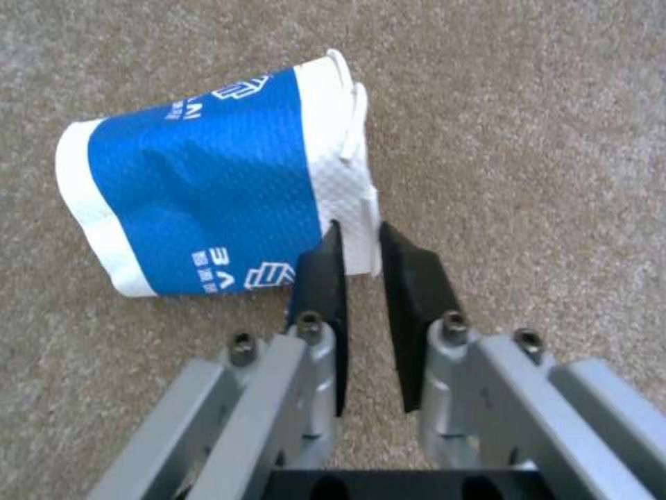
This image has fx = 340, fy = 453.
The photo places the point at [79, 304] at a depth of 16 centimeters.
The depth of the point at [268, 42] is 20 centimeters.
The camera sees the point at [607, 141] at a depth of 20 centimeters.
Measured point to point, the point at [79, 304] and the point at [607, 141] are 30 centimeters apart.
The point at [170, 200] is at a depth of 13 centimeters.
In the real scene, the point at [268, 42] and the point at [274, 260] are separated by 12 centimeters, point to point.
The point at [274, 260] lies at roughly 14 centimeters from the camera.
In the comparison between the point at [497, 76] and the point at [209, 267], the closer to the camera is the point at [209, 267].
